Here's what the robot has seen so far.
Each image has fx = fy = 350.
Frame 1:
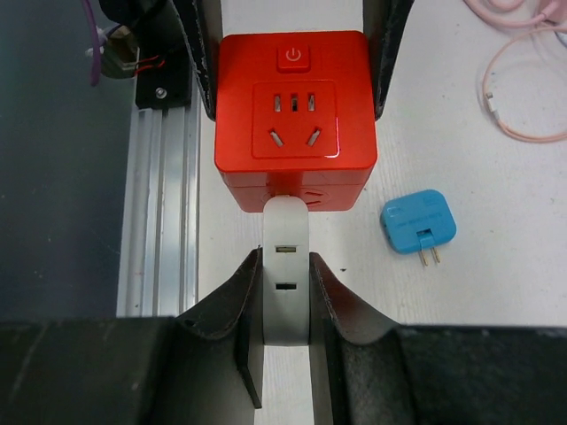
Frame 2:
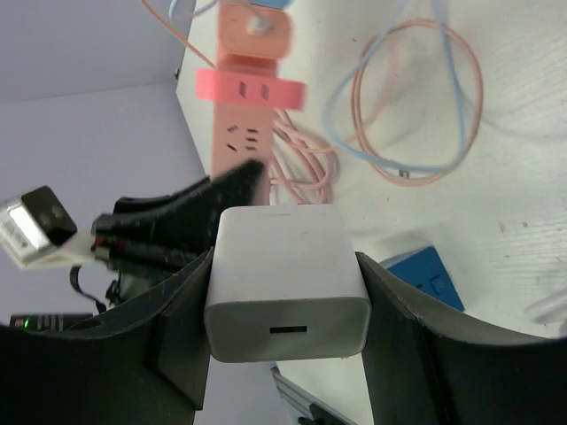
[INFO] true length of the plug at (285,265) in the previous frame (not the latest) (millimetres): 53
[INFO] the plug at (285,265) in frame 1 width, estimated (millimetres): 16
